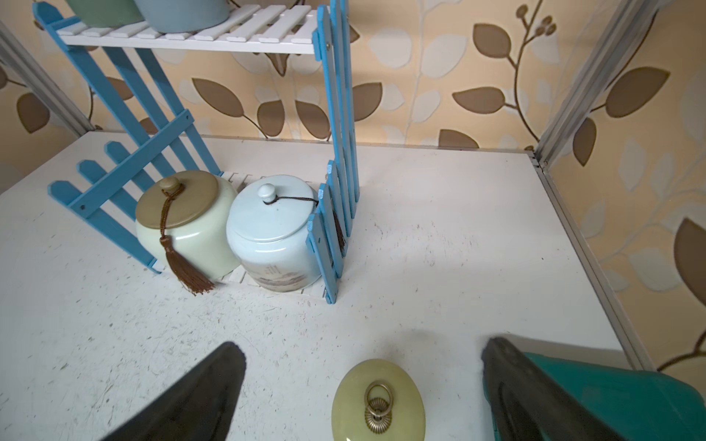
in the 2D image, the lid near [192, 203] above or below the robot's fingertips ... above
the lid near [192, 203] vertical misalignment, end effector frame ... 3.7 cm down
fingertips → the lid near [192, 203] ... 30.6 cm
